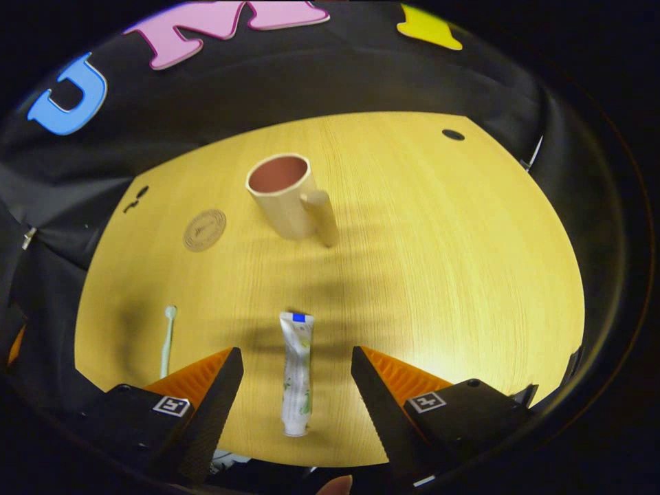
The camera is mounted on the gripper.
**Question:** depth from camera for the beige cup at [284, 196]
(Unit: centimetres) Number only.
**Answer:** 21.2

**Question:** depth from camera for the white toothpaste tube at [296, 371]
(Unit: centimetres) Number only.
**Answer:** 19.0

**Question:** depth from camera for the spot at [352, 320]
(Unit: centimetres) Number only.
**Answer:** 22.6

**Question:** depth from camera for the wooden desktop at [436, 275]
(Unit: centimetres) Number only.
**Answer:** 23.9

